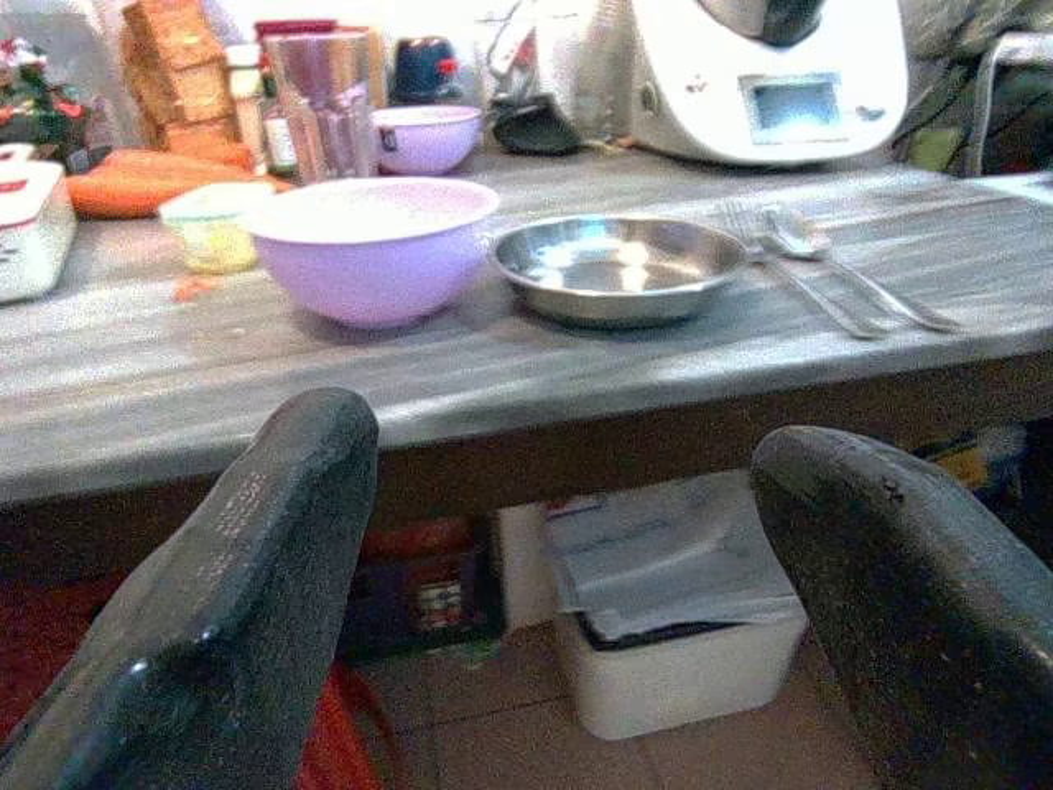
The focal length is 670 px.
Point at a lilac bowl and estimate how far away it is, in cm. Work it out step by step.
Position in the image: (371, 254)
Edge pixels: (259, 253), (484, 253)
Span in the image = 484 − 259 = 225 px
Physical span ≈ 12.1 cm
Depth = focal length × physical span / span in the image = 670 × 12.1 / 225 = 36.0 cm
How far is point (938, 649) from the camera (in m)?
0.065
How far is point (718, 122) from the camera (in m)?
0.702
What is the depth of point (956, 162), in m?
0.914
